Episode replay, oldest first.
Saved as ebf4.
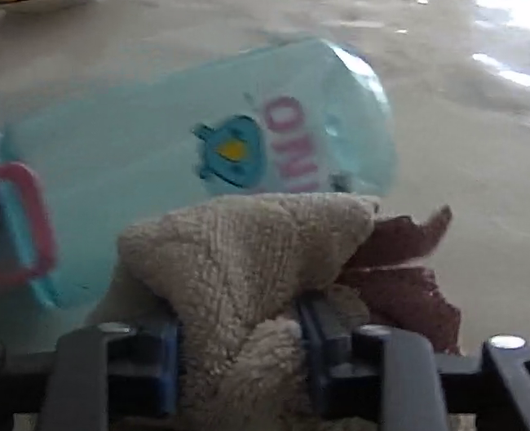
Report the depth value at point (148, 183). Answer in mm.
approximately 167 mm
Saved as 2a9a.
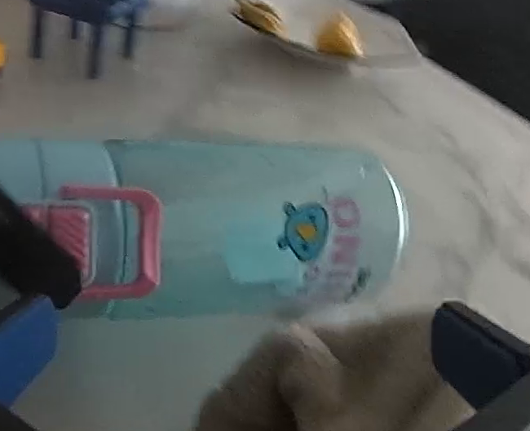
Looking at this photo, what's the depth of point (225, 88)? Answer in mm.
approximately 434 mm
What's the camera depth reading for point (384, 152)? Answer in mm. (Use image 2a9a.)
approximately 407 mm
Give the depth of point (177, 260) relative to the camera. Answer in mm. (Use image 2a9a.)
approximately 201 mm
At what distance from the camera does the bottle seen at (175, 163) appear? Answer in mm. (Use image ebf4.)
approximately 168 mm
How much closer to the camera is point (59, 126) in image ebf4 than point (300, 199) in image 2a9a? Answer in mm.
54 mm
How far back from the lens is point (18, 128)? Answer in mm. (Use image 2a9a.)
approximately 332 mm
